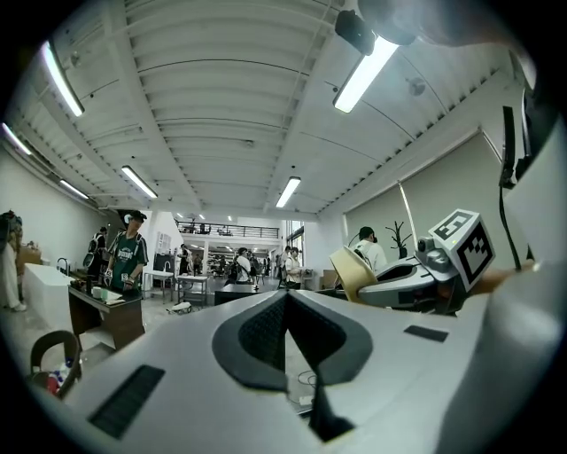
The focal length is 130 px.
1. So how far is the spot at pixel column 393, row 131 from the spot at pixel column 294, row 130?
[A] 3.15 m [B] 6.85 m [C] 1.45 m [D] 14.90 m
[C]
2. depth from camera for the spot at pixel column 319, row 105
[A] 0.44 m [B] 1.19 m [C] 0.72 m
[B]
3. How far does the camera sit from the spot at pixel column 294, row 130?
[A] 1.45 m [B] 0.99 m
[A]
4. distance the spot at pixel column 319, row 105 and the spot at pixel column 324, row 116
[A] 0.29 m [B] 0.16 m
[B]
5. Estimate how far the spot at pixel column 339, row 235 lies from the spot at pixel column 250, row 238 in the physical scene.
[A] 1.92 m [B] 3.11 m
[B]
